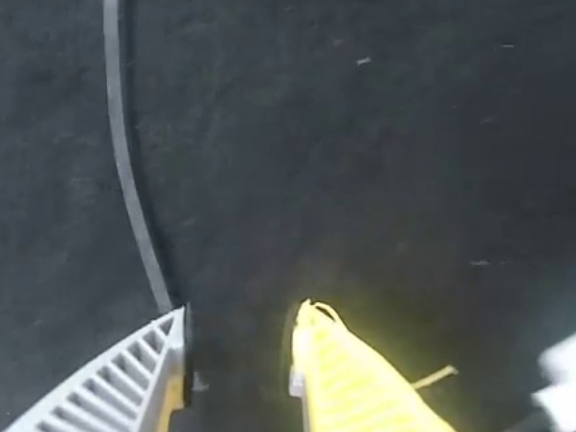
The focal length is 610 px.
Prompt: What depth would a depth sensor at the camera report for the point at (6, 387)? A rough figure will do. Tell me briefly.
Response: Maybe 6 inches.

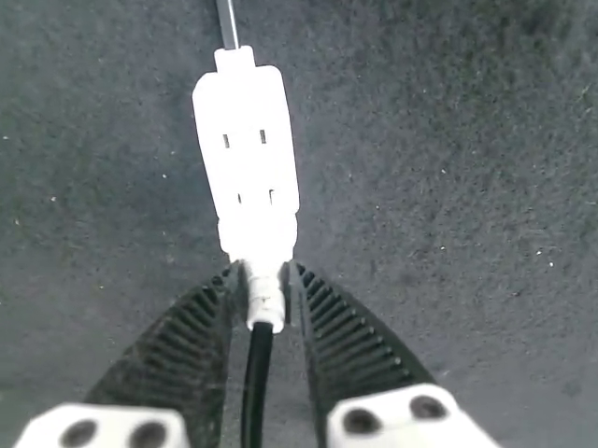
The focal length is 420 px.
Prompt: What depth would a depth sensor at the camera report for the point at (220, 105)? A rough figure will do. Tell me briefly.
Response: Maybe 5 inches.

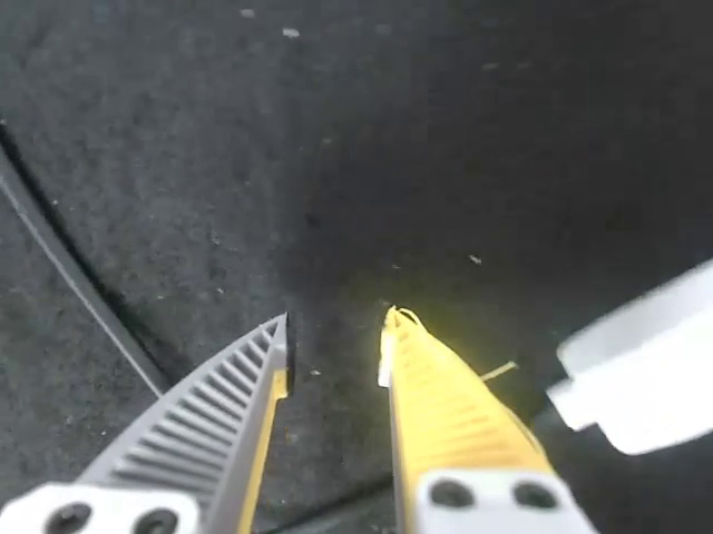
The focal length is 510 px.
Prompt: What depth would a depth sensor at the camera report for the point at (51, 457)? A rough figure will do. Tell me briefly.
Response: Maybe 6 inches.

